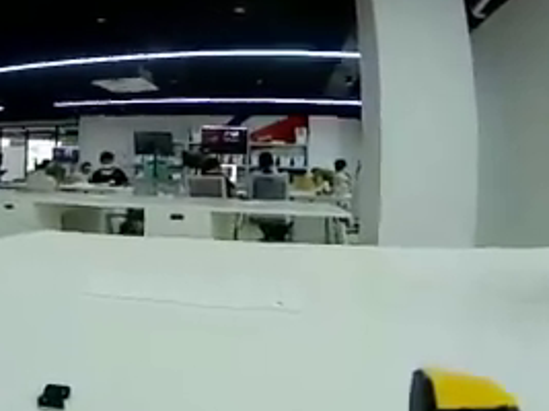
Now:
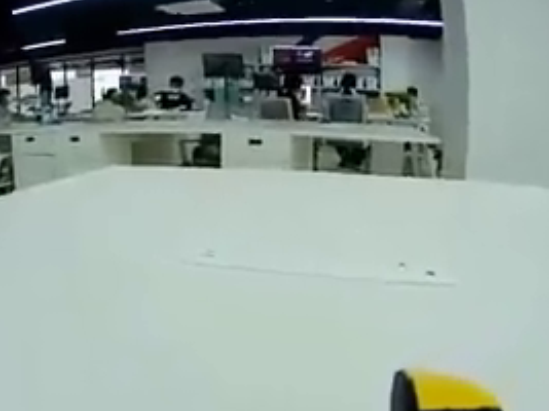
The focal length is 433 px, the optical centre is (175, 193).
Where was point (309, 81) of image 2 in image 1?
[234, 160]
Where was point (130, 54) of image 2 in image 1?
[64, 126]
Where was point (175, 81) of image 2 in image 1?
[106, 156]
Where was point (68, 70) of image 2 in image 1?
[3, 138]
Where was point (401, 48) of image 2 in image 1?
[331, 128]
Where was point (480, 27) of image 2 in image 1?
[395, 106]
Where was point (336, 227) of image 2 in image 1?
[218, 277]
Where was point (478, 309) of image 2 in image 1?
[308, 324]
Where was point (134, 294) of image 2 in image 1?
[61, 311]
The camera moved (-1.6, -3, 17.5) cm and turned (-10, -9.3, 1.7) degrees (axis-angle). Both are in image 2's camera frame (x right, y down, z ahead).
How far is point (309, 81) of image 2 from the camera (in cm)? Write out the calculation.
Match in image 1: (234, 160)
Lens distortion: too large to triangulate
Depth: about 459.5 cm
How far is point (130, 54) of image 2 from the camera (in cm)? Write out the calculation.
Match in image 1: (64, 126)
Lens distortion: too large to triangulate
Depth: about 491.3 cm
